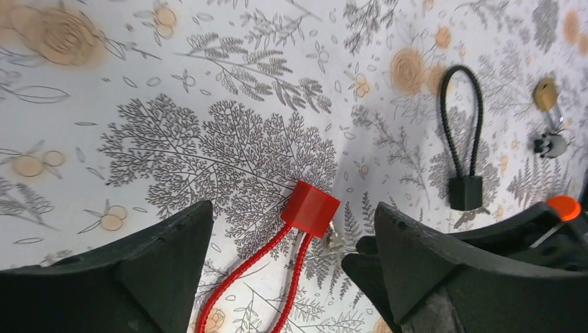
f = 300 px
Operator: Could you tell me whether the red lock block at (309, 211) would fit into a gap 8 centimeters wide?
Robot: yes
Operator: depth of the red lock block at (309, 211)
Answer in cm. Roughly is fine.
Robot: 21 centimeters
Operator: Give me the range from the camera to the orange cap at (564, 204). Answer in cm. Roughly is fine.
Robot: 37 centimeters
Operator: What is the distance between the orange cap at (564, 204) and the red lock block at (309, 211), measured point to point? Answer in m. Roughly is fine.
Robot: 0.37 meters
